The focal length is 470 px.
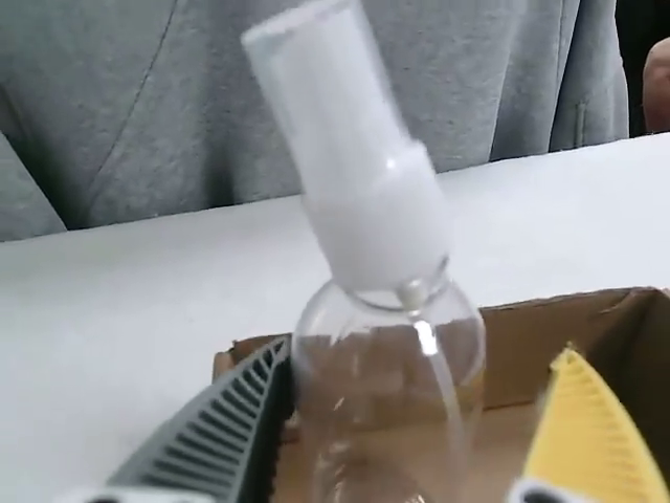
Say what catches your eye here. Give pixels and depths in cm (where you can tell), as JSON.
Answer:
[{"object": "capped bottle", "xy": [387, 357]}, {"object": "cardboard box", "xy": [628, 326], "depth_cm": 17.5}]

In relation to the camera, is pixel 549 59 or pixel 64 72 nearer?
pixel 64 72

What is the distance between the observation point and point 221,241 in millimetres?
286

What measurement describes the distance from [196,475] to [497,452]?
131 millimetres

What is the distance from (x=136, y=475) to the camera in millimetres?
76

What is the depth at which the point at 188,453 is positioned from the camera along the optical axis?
0.267 ft

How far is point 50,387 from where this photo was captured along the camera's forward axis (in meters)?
0.20

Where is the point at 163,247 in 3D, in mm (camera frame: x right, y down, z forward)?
(-102, -2, 279)

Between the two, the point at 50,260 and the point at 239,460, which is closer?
the point at 239,460

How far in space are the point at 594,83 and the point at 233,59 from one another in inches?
10.98

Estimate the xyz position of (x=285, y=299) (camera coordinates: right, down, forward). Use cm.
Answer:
(-2.7, 2.4, 24.4)

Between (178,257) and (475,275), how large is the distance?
168mm

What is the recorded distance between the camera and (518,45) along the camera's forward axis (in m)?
0.33

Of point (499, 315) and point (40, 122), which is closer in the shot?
point (499, 315)

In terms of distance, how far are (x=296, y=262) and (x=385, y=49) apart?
0.474 feet

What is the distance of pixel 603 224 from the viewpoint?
0.30 metres

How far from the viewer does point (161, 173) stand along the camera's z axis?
0.30m

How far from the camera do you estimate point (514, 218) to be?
0.994ft
